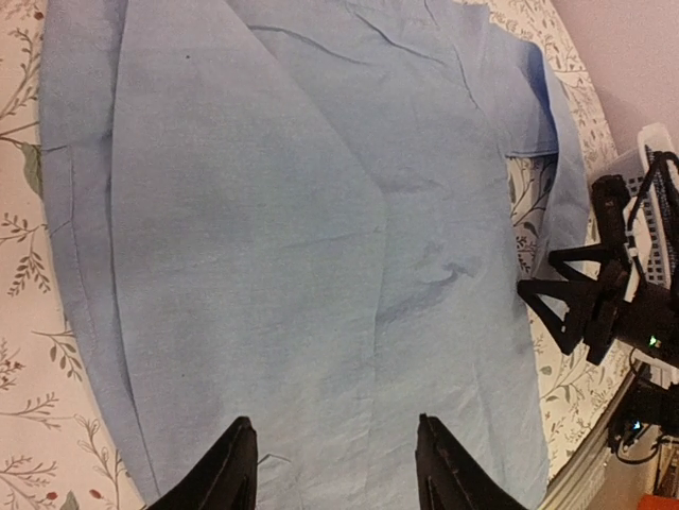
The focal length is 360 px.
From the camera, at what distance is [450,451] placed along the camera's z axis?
0.072 m

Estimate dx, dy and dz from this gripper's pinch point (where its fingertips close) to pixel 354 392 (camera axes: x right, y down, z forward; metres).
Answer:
(0.012, 0.039, 0.126)

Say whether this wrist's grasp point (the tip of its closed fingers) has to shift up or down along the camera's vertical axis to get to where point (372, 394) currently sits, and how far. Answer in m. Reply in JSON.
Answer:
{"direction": "down", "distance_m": 0.044}

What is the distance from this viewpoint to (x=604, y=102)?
50.3cm

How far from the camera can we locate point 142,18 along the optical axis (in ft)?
0.560

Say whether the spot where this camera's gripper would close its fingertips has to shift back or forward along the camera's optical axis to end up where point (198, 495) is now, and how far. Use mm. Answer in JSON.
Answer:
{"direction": "back", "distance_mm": 38}

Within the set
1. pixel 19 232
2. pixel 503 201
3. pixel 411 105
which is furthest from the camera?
pixel 503 201

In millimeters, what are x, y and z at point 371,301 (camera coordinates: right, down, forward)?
(23, 33, 231)

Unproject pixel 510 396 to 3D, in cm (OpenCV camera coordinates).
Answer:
(16.1, 13.5, 28.9)

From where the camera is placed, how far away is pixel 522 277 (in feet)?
1.045

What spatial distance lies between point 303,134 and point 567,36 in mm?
597

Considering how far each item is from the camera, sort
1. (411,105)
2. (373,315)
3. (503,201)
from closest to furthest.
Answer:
(373,315), (411,105), (503,201)

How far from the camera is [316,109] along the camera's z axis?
0.218 meters

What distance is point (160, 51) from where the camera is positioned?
0.178m

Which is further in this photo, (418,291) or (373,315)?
(418,291)

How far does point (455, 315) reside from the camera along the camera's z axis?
0.265 metres

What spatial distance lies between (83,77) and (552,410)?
51.7 cm

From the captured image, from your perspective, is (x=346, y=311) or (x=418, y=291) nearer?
(x=346, y=311)

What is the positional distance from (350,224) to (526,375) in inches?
9.30

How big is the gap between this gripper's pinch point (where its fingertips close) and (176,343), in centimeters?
12.2

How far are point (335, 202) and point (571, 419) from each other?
39.4 cm

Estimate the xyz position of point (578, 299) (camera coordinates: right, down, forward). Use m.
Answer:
(0.192, 0.039, 0.240)

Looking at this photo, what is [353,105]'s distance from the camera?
0.828ft

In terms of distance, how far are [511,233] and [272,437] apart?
0.890 ft

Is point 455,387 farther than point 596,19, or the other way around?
point 596,19

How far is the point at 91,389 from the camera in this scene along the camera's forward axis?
0.161 meters

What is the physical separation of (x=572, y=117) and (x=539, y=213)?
180 millimetres
